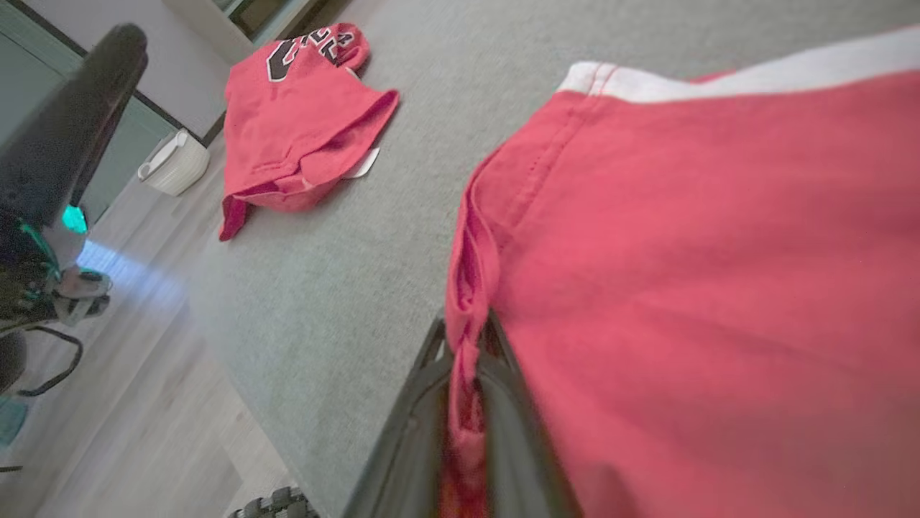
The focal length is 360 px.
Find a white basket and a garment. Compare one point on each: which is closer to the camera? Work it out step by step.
White basket: at (174, 166), depth ≈ 164.4 cm
Garment: at (305, 121), depth ≈ 30.2 cm
Depths: 30.2 < 164.4
Closer to the camera: garment
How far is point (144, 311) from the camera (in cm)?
142.5
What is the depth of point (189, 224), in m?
1.557
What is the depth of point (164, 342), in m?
1.235
